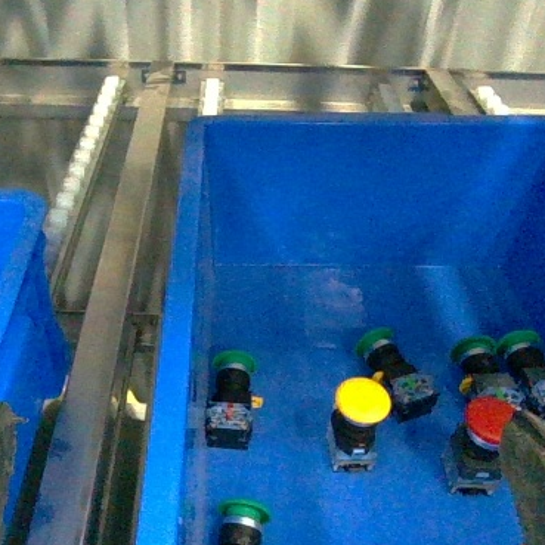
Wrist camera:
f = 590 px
### Moving the red button seen at (489, 421) horizontally to reach the yellow button seen at (361, 402): right or left?
A) right B) left
B

### Looking at the gripper camera image, is the yellow button seen at (361, 402) wider than 20 millimeters?
A) No B) Yes
B

